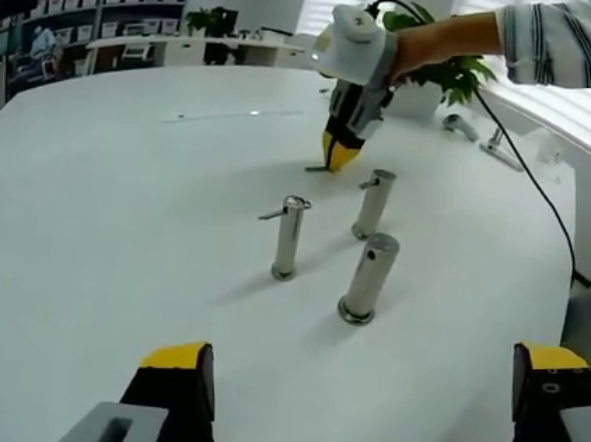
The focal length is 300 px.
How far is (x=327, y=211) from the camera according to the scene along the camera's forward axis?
0.985 ft

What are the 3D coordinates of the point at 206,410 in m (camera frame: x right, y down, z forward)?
(-0.032, 0.060, 0.079)

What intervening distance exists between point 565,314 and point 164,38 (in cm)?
313.3

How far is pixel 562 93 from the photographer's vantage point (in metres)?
1.358

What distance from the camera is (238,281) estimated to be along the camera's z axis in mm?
208

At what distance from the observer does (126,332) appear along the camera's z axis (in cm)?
15.6

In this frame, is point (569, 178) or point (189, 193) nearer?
point (189, 193)

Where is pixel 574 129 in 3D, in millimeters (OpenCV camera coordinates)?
(1980, -695, 1359)

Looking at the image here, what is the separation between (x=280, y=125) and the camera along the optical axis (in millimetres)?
498

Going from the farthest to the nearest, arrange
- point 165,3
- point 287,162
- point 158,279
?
point 165,3 → point 287,162 → point 158,279

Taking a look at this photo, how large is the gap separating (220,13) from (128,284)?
378.0 centimetres

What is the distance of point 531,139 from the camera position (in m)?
1.022

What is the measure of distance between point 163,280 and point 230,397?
9.6cm

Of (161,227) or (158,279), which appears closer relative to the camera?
(158,279)

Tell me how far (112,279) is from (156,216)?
0.260 ft

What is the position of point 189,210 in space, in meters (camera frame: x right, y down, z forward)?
(-0.099, -0.009, 0.265)

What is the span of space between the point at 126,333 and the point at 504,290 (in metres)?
0.324

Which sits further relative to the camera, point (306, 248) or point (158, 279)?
point (306, 248)

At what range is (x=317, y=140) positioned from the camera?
46.4 cm

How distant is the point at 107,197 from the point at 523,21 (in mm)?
436

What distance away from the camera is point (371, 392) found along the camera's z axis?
15.0 cm

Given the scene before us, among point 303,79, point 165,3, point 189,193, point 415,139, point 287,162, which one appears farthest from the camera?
point 165,3

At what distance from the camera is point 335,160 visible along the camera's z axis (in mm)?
356
